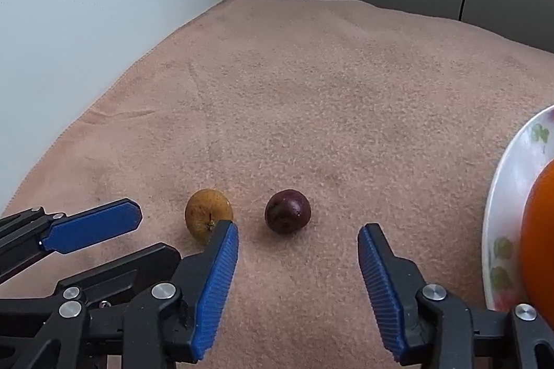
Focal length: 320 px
In the camera's frame, what displacement brings the floral plate seen at <501, 179> to where the small dark purple fruit seen at <287, 211> is? Give left/right, up/down and forward/back.
left 94 mm, then down 17 mm, then forward 38 mm

Would the gripper, opening to 10 mm, be too small for the small dark purple fruit seen at <287, 211>?
yes

